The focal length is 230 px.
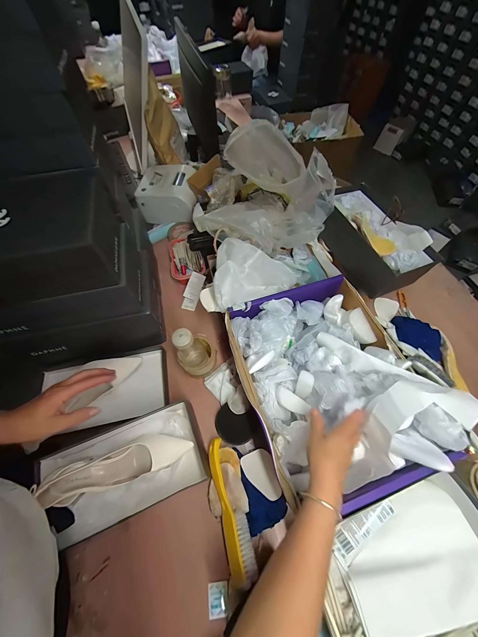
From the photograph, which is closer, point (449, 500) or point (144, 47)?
point (449, 500)

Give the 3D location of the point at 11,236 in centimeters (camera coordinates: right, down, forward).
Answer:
(-32.3, -11.6, 32.9)

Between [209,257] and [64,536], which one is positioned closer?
[64,536]

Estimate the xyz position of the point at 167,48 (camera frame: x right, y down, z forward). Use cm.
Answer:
(-42.5, -160.8, 138.1)

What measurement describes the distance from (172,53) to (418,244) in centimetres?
185.4

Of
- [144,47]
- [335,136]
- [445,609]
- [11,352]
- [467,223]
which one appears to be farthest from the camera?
[467,223]

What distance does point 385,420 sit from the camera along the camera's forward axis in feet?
1.237

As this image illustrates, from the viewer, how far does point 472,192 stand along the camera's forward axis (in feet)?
6.033

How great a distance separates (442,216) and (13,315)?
9.267 ft

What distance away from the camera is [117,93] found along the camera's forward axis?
1012 millimetres

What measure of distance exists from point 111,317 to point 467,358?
90.8 cm

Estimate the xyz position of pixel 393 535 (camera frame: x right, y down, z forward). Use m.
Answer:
(0.289, 0.405, 0.433)

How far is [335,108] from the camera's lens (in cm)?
177.3

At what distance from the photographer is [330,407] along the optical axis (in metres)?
0.438

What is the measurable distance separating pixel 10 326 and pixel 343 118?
2357 mm

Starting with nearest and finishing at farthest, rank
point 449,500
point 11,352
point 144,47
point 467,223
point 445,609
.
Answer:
point 445,609 < point 449,500 < point 144,47 < point 11,352 < point 467,223

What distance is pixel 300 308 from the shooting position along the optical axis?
0.556 m

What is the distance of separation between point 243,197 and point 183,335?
537mm

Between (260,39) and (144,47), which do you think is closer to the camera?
(144,47)

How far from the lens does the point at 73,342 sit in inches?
51.86

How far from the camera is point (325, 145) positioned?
5.516 feet

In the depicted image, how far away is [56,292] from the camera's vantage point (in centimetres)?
37.4

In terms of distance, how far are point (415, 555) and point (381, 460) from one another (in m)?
0.180
